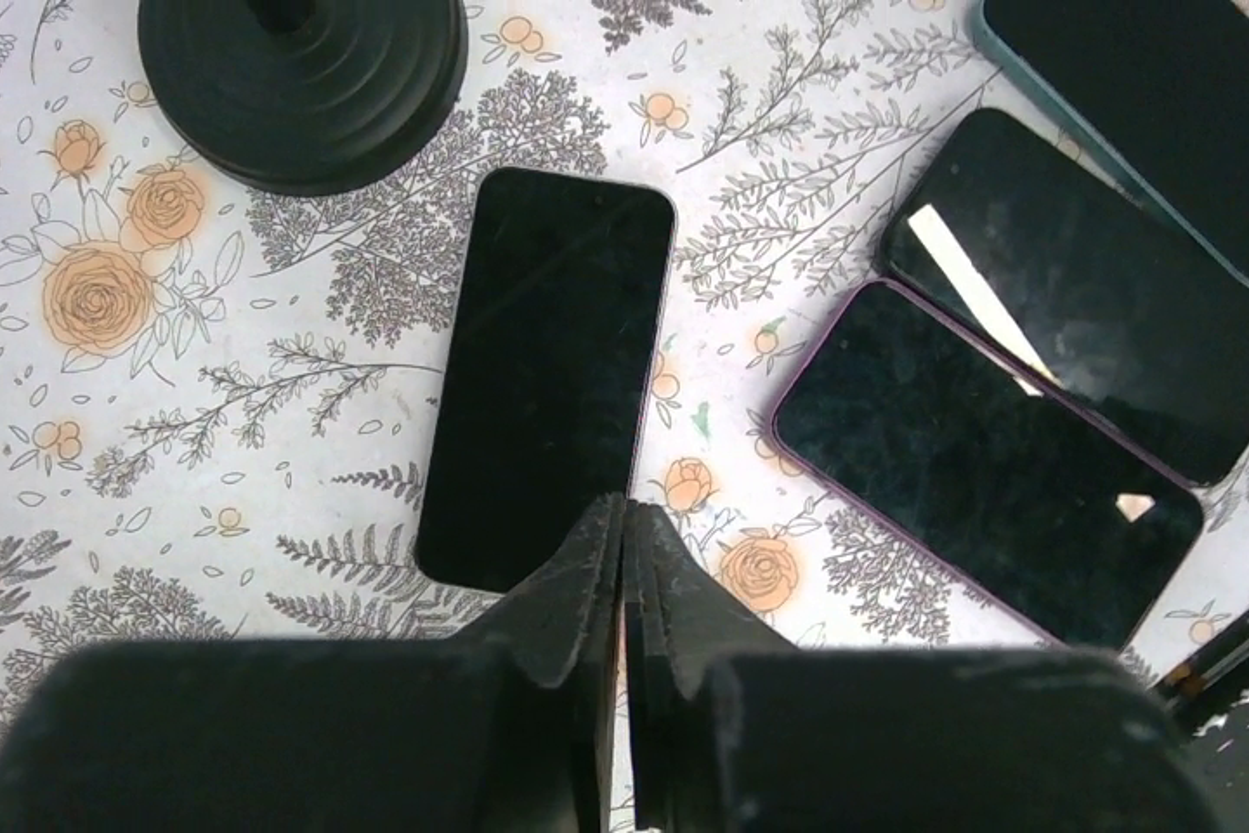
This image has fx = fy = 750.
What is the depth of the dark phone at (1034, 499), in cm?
25.8
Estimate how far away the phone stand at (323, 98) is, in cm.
25.6
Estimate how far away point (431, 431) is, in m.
0.263
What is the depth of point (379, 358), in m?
0.264
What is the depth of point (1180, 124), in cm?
26.1
